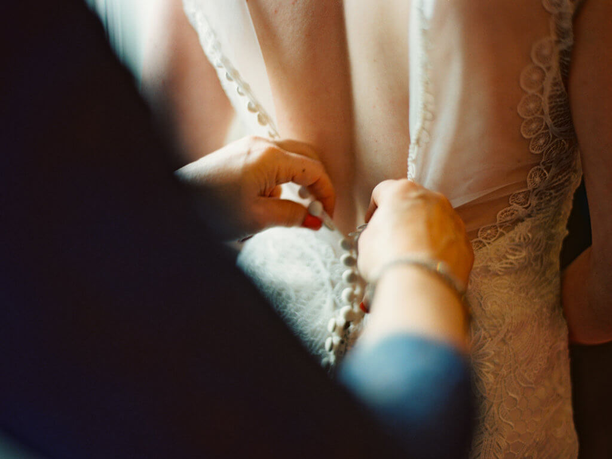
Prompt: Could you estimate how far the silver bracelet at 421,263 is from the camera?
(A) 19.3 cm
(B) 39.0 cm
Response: B

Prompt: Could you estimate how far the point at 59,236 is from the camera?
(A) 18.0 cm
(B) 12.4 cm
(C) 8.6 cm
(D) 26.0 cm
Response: D

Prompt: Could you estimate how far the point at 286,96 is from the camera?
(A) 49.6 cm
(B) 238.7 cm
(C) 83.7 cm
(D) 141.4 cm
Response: A

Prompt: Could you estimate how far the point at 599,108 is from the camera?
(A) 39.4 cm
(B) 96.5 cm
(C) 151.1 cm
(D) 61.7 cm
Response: A

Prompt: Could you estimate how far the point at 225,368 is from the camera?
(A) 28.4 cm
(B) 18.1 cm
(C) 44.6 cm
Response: A

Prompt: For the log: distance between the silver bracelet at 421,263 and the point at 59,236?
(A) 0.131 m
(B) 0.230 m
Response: B

